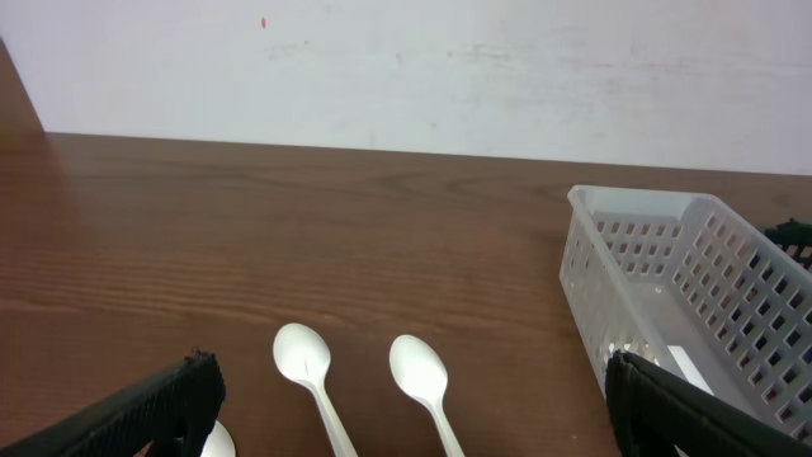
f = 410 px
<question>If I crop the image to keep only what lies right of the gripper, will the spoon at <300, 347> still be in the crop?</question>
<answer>no</answer>
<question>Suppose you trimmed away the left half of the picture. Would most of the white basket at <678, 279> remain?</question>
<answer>yes</answer>
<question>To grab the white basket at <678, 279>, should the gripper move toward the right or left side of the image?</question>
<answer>right</answer>
